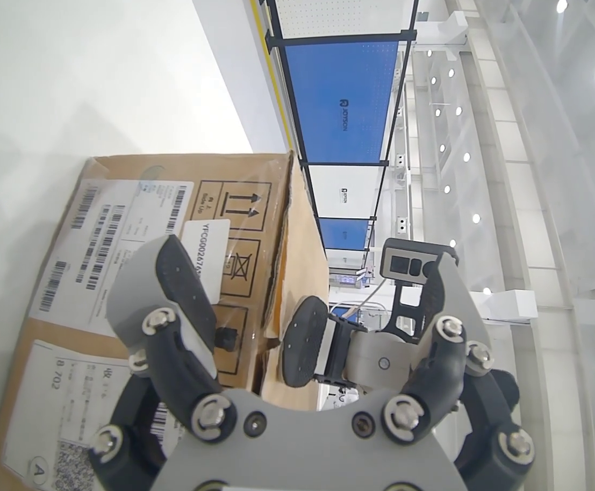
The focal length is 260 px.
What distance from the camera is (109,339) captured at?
0.465 ft

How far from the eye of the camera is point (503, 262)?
440.4 centimetres

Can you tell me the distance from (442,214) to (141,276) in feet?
22.570

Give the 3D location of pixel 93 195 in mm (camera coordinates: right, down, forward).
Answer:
(-143, -35, 181)

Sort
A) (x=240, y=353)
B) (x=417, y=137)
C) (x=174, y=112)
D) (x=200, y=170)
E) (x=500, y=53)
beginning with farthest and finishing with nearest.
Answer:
(x=417, y=137) → (x=500, y=53) → (x=174, y=112) → (x=200, y=170) → (x=240, y=353)

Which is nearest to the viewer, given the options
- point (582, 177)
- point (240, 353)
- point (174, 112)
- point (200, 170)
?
point (240, 353)

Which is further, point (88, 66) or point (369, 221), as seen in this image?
point (369, 221)

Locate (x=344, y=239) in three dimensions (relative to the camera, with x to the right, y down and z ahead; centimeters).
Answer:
(83.5, -10.4, 446.7)

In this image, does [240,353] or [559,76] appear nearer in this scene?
[240,353]

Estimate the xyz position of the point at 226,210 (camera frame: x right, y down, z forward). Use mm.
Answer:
(-43, -21, 158)

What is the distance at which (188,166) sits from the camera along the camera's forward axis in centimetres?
17.3

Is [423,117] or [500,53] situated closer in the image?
[500,53]

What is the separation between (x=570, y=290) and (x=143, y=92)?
5.542 metres

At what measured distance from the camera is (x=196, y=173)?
169 mm

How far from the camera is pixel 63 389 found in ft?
0.446

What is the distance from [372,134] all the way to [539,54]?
4.053 m

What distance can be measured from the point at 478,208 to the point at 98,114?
6021 mm

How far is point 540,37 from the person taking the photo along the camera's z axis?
3679mm

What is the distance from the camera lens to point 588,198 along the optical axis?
3196mm

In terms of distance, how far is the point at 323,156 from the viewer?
316.6 centimetres

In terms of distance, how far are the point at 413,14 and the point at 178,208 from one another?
7.993 feet

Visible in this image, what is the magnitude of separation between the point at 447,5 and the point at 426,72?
4.978 ft

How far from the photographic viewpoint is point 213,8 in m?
1.331
